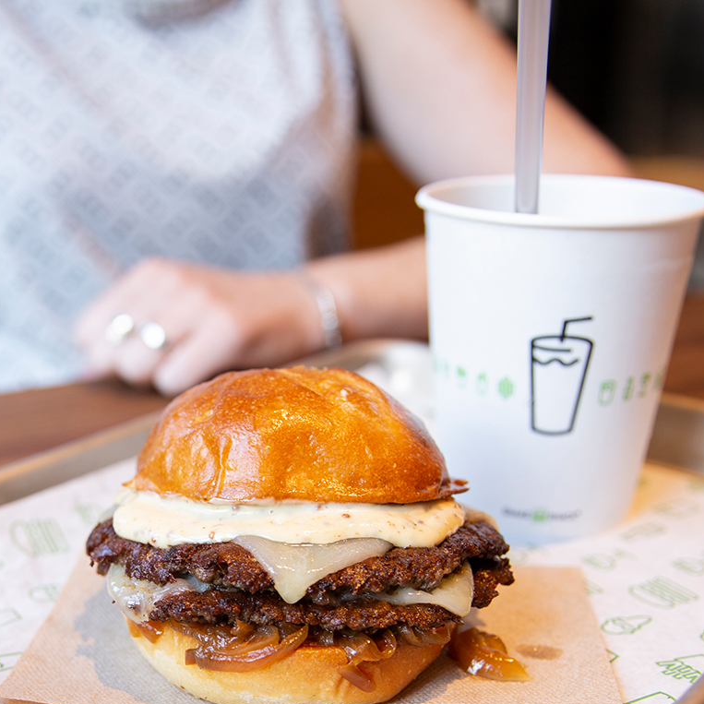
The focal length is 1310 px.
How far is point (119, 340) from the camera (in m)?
0.558
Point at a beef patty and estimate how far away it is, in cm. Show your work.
Pixel: (326, 596)
Opposite edges: (93, 563), (510, 581)
Size in the image = √((510 − 93)² + (581 − 563)²) = 417 px
Actual size ≈ 11.0 cm
Depth = focal length × actual size / size in the image = 1310 × 11.0 / 417 = 34.6 cm
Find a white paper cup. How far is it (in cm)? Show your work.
Pixel: (554, 340)
Opposite edges: (530, 542), (574, 176)
Size in the image = √((574 − 530)² + (542 − 176)²) = 369 px
Actual size ≈ 11.9 cm
Depth = focal length × actual size / size in the image = 1310 × 11.9 / 369 = 42.2 cm
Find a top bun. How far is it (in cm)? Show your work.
Pixel: (292, 443)
Opposite edges: (150, 437), (438, 451)
Size in the image = √((438 − 150)² + (451 − 437)²) = 288 px
Actual size ≈ 7.8 cm
Depth = focal length × actual size / size in the image = 1310 × 7.8 / 288 = 35.5 cm
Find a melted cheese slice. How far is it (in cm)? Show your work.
Pixel: (150, 594)
Opposite edges: (109, 591), (471, 594)
Size in the image = √((471 − 109)² + (594 − 591)²) = 362 px
Actual size ≈ 9.8 cm
Depth = focal length × actual size / size in the image = 1310 × 9.8 / 362 = 35.5 cm
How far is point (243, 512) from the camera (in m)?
0.351
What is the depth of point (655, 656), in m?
0.367
